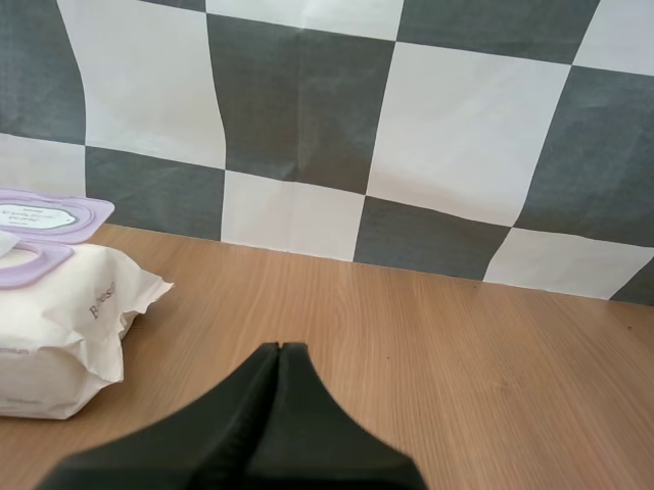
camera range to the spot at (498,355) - 365 mm
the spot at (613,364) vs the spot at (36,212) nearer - the spot at (36,212)
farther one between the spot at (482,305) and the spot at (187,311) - the spot at (482,305)
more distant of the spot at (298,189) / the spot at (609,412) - the spot at (298,189)
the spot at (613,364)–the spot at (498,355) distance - 118 mm
